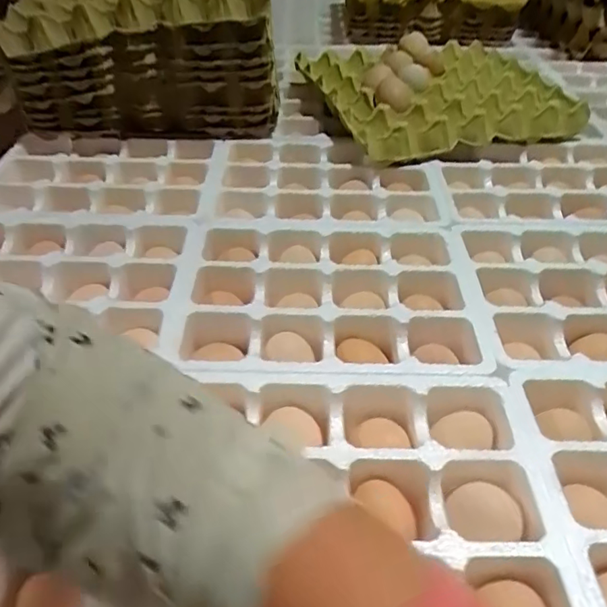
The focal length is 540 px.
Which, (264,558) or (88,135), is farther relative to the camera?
(88,135)

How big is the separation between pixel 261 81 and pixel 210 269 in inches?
10.81

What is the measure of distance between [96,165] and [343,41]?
0.55 meters

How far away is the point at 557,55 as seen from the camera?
96.5cm

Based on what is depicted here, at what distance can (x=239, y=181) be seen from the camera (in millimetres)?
581

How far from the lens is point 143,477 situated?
0.19m

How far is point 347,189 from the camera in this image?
1.922ft

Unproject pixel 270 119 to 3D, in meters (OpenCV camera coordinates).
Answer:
(-0.041, -0.224, 0.652)

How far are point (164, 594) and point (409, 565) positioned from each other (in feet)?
0.27

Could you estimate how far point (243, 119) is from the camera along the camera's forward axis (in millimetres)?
643

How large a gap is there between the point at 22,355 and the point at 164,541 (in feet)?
0.29

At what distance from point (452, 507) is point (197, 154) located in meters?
0.47

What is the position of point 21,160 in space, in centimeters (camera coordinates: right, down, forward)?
(-33.6, -17.1, 63.8)

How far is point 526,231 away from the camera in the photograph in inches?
20.35

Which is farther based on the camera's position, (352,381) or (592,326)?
(592,326)

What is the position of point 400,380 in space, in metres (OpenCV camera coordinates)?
(0.068, 0.054, 0.376)

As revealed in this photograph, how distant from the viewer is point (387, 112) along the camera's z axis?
0.62m

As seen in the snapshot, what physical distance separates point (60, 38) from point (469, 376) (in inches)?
23.65

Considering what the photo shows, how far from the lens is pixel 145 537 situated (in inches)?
7.19

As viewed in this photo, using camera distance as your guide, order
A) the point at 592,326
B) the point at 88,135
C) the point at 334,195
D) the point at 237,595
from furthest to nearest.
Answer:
the point at 88,135
the point at 334,195
the point at 592,326
the point at 237,595

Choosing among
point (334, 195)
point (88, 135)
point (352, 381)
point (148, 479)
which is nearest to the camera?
point (148, 479)

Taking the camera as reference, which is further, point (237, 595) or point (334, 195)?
point (334, 195)

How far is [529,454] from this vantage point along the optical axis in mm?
334
